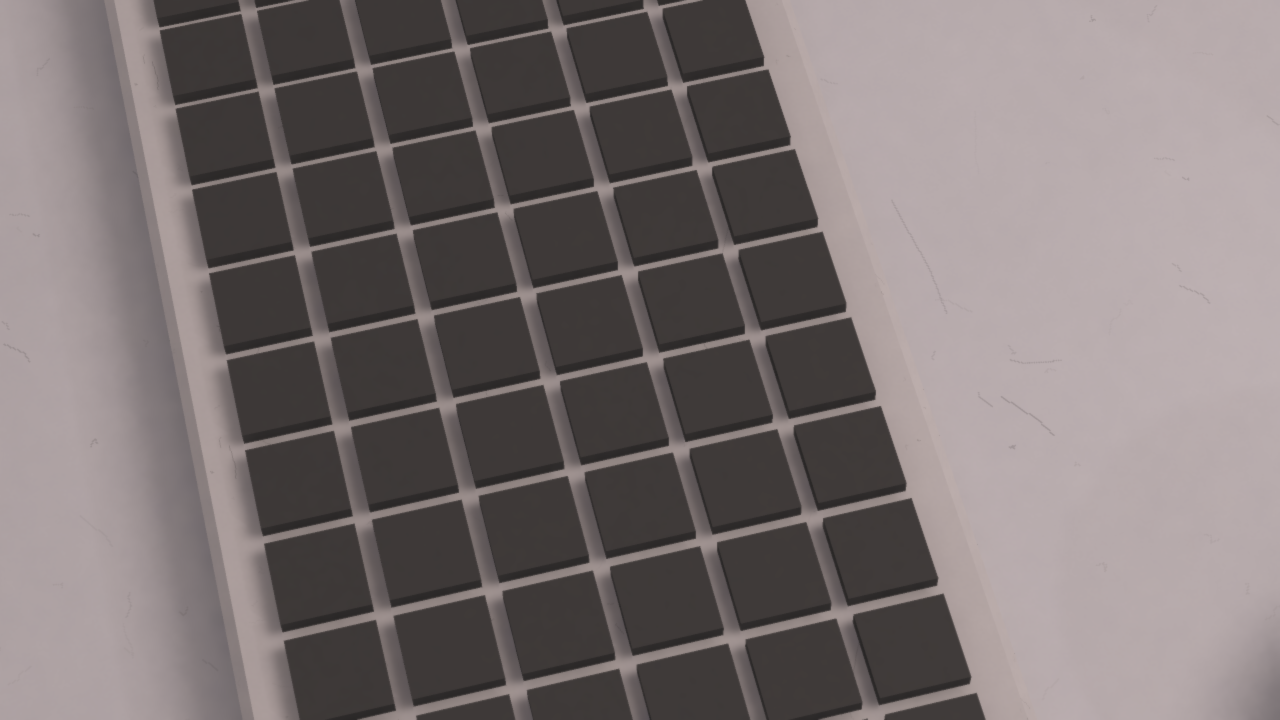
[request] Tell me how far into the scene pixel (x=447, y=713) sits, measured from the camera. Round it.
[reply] 0.48 meters or so.
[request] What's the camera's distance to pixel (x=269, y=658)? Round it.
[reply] I'd say 0.49 meters.
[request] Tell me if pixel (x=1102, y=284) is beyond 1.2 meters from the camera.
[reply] no
